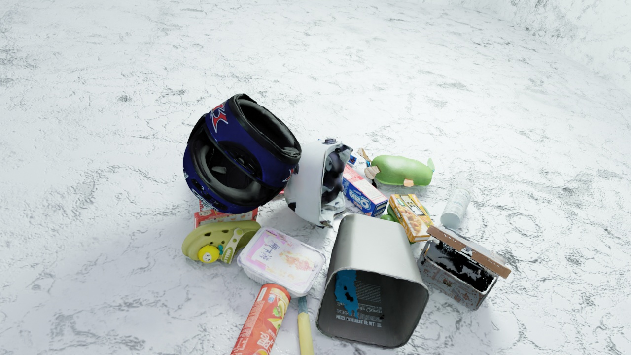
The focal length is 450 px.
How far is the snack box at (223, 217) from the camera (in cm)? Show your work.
Edge pixels: (194, 219), (257, 212)
True span ≈ 15.4 cm
Apparent span = √((257 − 194)² + (219 − 212)²) = 63 px
Depth = focal length × true span ÷ apparent span = 450 × 15.4 ÷ 63 = 110.0 cm
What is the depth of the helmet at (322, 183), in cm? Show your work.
Edge pixels: (320, 140), (320, 227)
True span ≈ 22.4 cm
Apparent span = 227 − 140 = 87 px
Depth = focal length × true span ÷ apparent span = 450 × 22.4 ÷ 87 = 115.9 cm
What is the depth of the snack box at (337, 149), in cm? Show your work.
Edge pixels: (318, 140), (353, 164)
True span ≈ 13.0 cm
Apparent span = √((353 − 318)² + (164 − 140)²) = 42 px
Depth = focal length × true span ÷ apparent span = 450 × 13.0 ÷ 42 = 139.3 cm
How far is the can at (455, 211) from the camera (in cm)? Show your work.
Edge pixels: (465, 188), (448, 228)
True span ≈ 12.4 cm
Apparent span = √((465 − 448)² + (228 − 188)²) = 43 px
Depth = focal length × true span ÷ apparent span = 450 × 12.4 ÷ 43 = 129.8 cm
